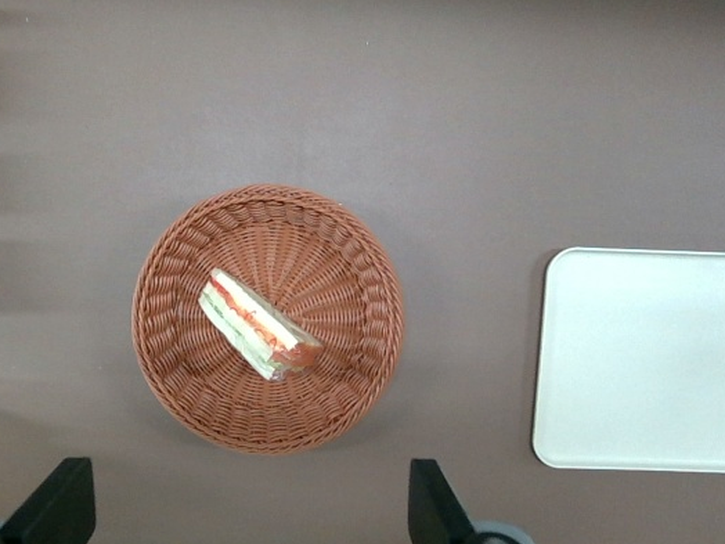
### With the gripper opened to 20 in, will the basket fit between the fingers?
yep

### Tell me how far it is between the basket at (181, 254) and the tray at (638, 357). A rough figure will do. Answer in a sentence.
The direct distance between the basket and the tray works out to 22 in.

### I'm about to grab the sandwich. How wide is it? A rough figure will do. Answer in a sentence.
The real-world width of the sandwich is close to 2 in.

### Who's closer to the camera, the tray or the sandwich? Answer in a sentence.
Between the sandwich and the tray, the nearer to the camera turns out to be the sandwich.

### depth from camera for the basket
A rough figure will do. Answer in a sentence.
From the viewpoint of this photo, the basket is 24 in away.

